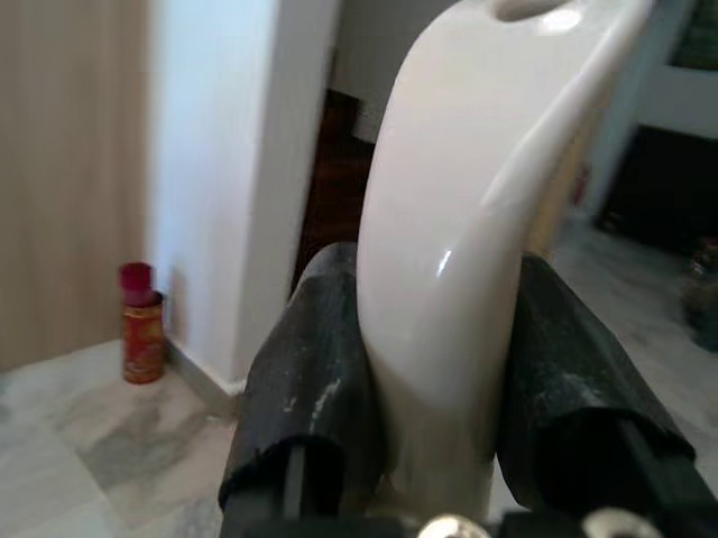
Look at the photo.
> What is the depth value of the spot at [270, 244]? Give it in meters.
Around 0.968 m.
> Does the camera see the spot at [122, 432] at a greater distance than the spot at [148, 518]? Yes or no?
yes
> depth check: the spot at [143, 467] vs the spot at [444, 497], which is farther
The spot at [143, 467] is deeper.
> Tell me how far it is between the spot at [444, 497] and the spot at [143, 467]. Give it in meters.
Best guess: 1.049 m.
> Compute the depth of the spot at [97, 518] in camera coordinates. Give it in meters.
The spot at [97, 518] sits about 0.829 m away.
> Based on this photo, what's the distance between the spot at [270, 244] and the spot at [148, 518]? Give it in meters.
Best guess: 0.568 m.
> What's the camera depth reading for the spot at [281, 42]? Give it in meters.
Roughly 0.813 m.
> What's the distance between the spot at [122, 432] and the spot at [281, 42]? Give it in meters.
Roughly 0.878 m in a straight line.
